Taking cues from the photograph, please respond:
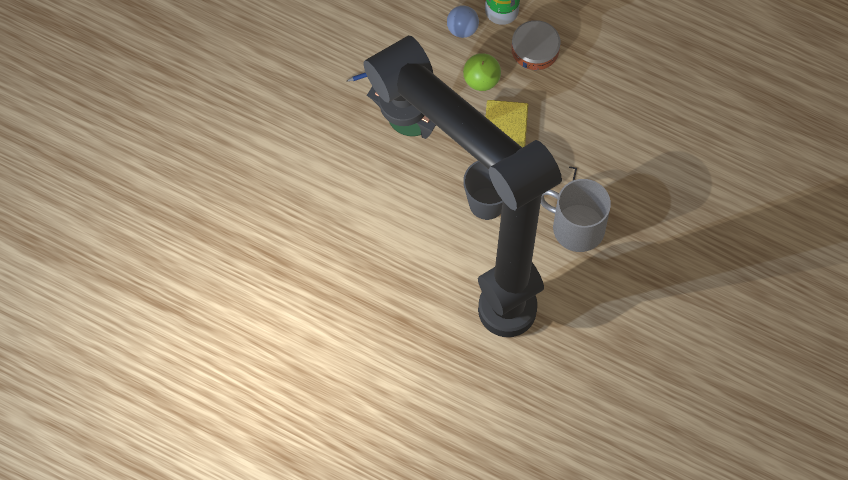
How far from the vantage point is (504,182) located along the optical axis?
148.75 inches

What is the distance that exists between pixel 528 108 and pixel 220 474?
84.8 cm

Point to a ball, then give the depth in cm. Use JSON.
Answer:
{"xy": [462, 21], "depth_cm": 447.2}

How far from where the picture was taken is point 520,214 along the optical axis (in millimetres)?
3876

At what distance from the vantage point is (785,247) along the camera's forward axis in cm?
437.2

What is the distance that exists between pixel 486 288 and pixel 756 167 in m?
0.569

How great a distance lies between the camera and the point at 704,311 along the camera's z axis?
4.323m

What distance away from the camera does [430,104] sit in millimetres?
3896

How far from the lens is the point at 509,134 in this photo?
441.0 cm

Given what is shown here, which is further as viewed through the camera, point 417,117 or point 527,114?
point 527,114

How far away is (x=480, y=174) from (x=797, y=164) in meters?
0.557

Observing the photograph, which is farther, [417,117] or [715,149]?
[715,149]

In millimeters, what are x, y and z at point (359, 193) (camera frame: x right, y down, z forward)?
(-111, -80, 4397)

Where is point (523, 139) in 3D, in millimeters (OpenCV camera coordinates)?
(171, -173, 4407)

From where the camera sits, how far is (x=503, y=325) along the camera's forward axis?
426.8cm

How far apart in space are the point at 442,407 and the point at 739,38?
873 mm

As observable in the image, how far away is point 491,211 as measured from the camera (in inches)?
170.53
